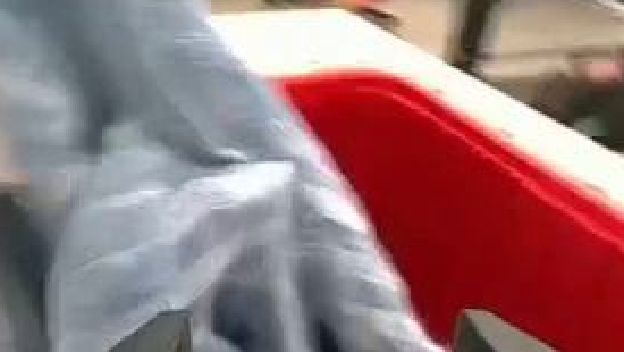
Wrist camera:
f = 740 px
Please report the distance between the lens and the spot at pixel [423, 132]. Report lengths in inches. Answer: 19.0
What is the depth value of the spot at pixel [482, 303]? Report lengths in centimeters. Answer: 44.6
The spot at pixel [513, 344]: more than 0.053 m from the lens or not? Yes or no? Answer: Yes.
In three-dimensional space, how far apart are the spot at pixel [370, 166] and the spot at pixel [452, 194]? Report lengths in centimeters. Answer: 5.9
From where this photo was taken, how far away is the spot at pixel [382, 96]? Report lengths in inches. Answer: 19.2
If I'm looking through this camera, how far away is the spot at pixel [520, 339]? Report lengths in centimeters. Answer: 9.5
